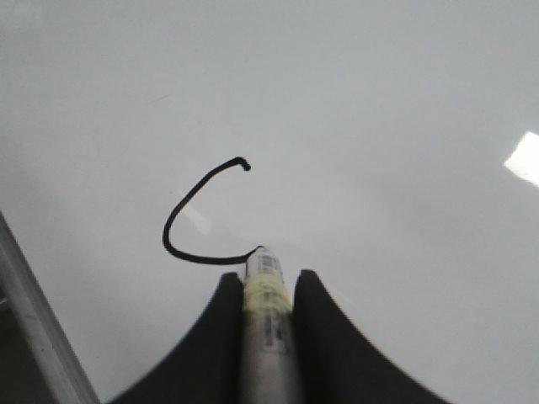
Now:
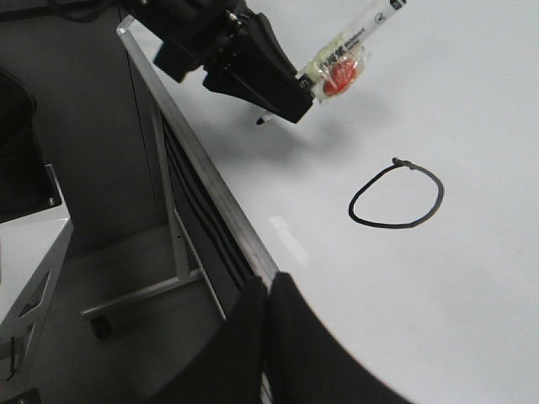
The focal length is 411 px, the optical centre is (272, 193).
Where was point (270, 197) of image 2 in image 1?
[53, 217]
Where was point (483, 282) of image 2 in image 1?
hidden
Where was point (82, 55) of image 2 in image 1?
out of view
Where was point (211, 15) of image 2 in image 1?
moved
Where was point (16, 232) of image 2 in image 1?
out of view
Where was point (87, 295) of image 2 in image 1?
out of view
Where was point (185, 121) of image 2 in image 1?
out of view
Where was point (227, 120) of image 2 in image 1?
out of view
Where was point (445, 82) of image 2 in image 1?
[296, 38]
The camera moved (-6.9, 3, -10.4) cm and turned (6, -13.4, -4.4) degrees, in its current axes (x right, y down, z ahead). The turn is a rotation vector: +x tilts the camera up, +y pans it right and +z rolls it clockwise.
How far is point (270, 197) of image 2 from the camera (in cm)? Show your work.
In image 1: (53, 217)
Lens distortion: small
With the camera's turn undone = (53, 217) rotated by (-6, 13.4, 4.4) degrees = (161, 245)
Disparity in x = 161 - 270 = -109 px
Pixels from centre = 161 - 272 = -111 px
Depth = (focal length * move right - pixels from centre * move ahead) / disparity = (411 * (-6.9) - (-111) * (-10.4)) / (-109) = (-2835.9 - 1154.4) / (-109) = -3990.3 / (-109) = 36.6 cm
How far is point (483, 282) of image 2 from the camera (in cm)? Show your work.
In image 1: hidden, so can't triangulate
Depth: about 26.5 cm
